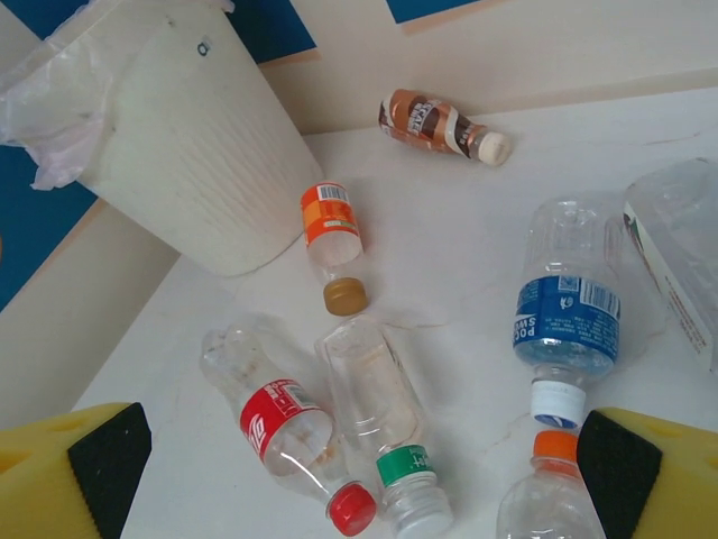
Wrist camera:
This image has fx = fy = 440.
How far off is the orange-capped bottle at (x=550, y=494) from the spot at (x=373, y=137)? 19.3 inches
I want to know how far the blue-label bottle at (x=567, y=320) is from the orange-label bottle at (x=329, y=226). 9.9 inches
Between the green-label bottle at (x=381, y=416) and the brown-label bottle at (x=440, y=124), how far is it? 12.5 inches
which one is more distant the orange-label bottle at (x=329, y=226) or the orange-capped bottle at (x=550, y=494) The orange-label bottle
